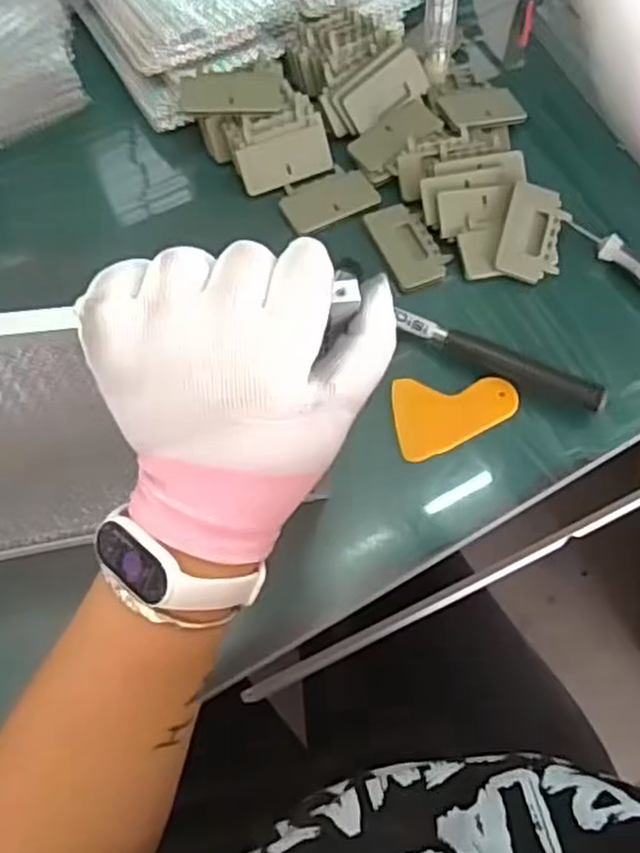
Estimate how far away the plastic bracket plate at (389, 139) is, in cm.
68.2
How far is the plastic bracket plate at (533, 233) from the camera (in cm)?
64.6
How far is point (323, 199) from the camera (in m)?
0.663
